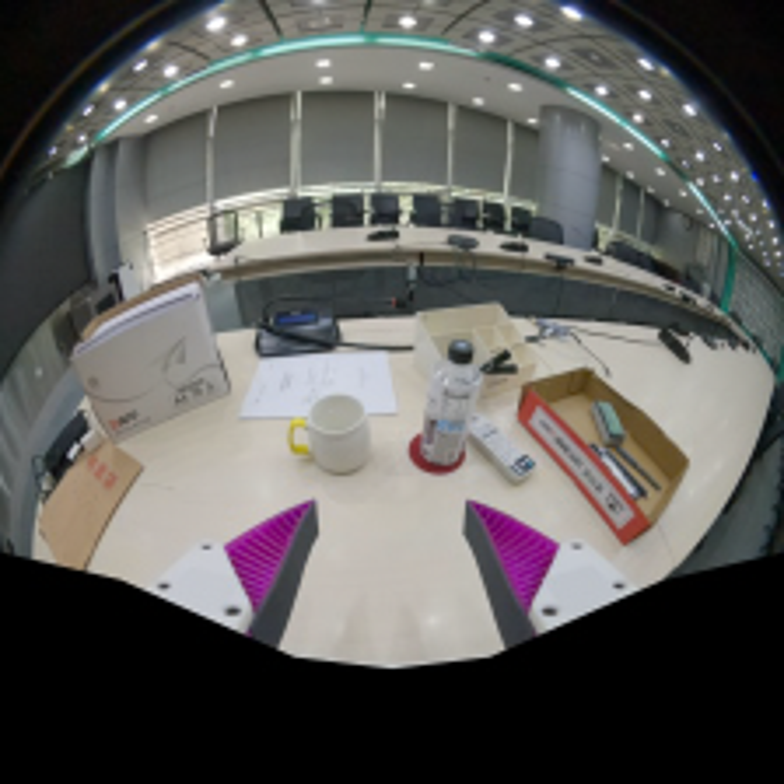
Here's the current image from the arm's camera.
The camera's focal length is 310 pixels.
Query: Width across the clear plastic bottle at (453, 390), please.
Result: 5.3 centimeters
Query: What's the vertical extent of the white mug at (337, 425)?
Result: 8.4 centimeters
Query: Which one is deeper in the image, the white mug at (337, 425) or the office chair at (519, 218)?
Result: The office chair
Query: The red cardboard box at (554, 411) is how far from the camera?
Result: 45.1 centimeters
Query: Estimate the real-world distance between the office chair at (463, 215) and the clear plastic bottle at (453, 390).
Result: 493.9 centimeters
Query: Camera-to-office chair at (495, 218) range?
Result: 469.7 centimeters
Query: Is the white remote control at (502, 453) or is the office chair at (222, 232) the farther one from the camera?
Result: The office chair
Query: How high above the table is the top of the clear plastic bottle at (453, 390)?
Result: 19.1 centimeters
